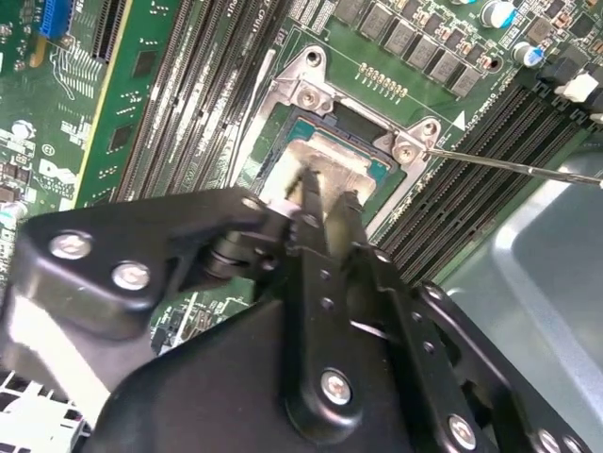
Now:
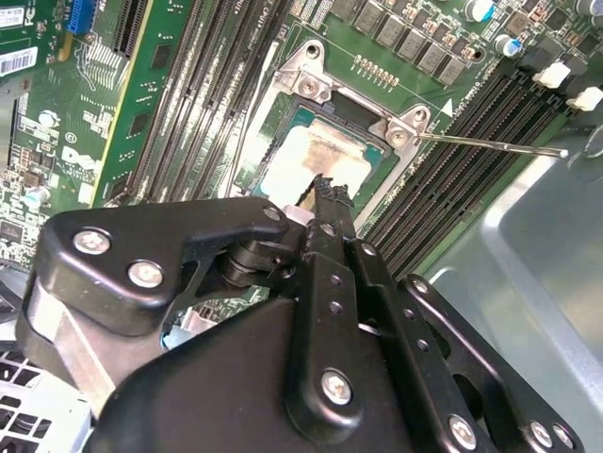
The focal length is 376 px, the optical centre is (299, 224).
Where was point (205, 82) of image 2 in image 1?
[195, 91]
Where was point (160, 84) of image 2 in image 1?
[144, 93]
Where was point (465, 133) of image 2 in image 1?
[478, 149]
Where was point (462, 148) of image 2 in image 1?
[473, 166]
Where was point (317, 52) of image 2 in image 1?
[318, 59]
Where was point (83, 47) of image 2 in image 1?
[59, 52]
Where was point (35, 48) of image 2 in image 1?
[1, 54]
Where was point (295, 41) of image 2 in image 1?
[294, 47]
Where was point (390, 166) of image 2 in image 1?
[396, 183]
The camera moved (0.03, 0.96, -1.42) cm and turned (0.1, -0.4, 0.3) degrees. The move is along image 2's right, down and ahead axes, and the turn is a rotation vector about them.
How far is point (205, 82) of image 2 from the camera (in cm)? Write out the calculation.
Same point in image 1: (195, 91)
Lens distortion: small
Without the rotation = (195, 91) rotated by (-0.1, 0.4, -0.3) degrees = (197, 93)
Shift in y = 93 - 82 = 11 px
Pixels from centre = 93 - 224 = -131 px
Depth = (focal length × move down - pixels from centre × move ahead) / shift = (376 × 0.96 - (-131) × (-1.42)) / 11 = (360.96 - 186.02) / 11 = 174.94 / 11 = 15.9 cm
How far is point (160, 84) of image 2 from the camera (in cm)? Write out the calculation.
Same point in image 1: (144, 93)
Lens distortion: small
Without the rotation = (144, 93) rotated by (-0.1, 0.4, -0.3) degrees = (146, 95)
Shift in x = 146 - 160 = -14 px
Pixels from centre = 146 - 299 = -153 px
Depth = (focal length × move right - pixels from centre × move ahead) / shift = (376 × 0.03 - (-153) × (-1.42)) / (-14) = (11.28 - 217.26) / (-14) = -205.98 / (-14) = 14.7 cm
